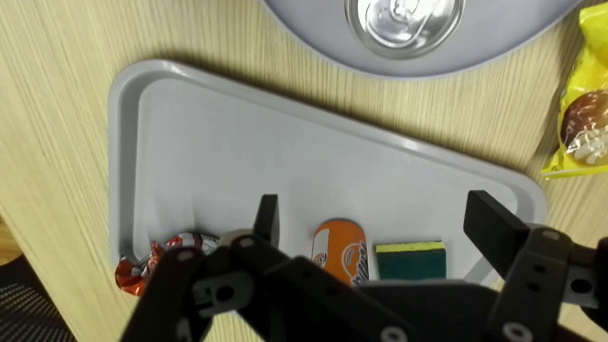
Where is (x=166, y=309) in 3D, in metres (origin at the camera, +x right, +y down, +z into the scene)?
(-0.034, 0.034, 0.086)

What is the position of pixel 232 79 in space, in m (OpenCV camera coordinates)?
(-0.060, -0.074, 0.282)

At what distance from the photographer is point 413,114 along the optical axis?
296mm

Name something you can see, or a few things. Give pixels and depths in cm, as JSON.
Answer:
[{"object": "upright orange can", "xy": [338, 249], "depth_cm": 32.7}, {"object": "sponge", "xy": [411, 263], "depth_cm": 36.6}]

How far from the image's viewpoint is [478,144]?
0.997ft

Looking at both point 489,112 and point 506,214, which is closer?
point 506,214

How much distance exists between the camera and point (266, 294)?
0.324ft

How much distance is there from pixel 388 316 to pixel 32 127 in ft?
1.26

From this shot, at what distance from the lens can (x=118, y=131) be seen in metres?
0.31

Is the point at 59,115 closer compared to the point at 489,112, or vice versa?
the point at 489,112

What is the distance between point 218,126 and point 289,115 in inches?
2.62

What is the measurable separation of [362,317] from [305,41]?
232mm

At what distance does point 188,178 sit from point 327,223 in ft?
0.48

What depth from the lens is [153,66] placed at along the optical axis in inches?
10.87

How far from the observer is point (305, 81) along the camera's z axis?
29.3 centimetres

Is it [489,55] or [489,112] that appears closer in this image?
[489,55]

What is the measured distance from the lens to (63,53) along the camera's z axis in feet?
0.97

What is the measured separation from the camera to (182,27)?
28.3 cm
